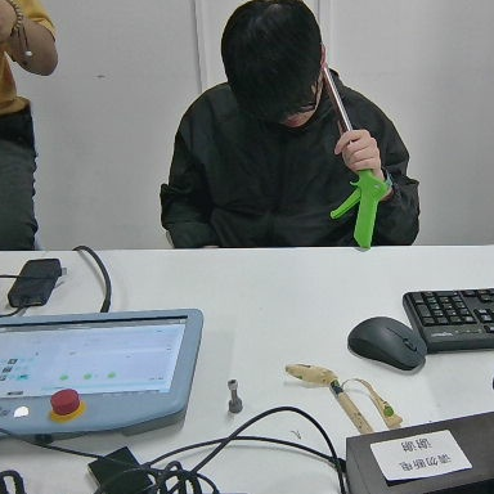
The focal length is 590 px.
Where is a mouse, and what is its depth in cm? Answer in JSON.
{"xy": [384, 340], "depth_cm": 77.1}
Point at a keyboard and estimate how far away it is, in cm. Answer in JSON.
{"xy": [452, 318], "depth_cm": 83.5}
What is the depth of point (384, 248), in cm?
108.0
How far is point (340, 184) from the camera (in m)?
1.319
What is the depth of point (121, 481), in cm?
58.1
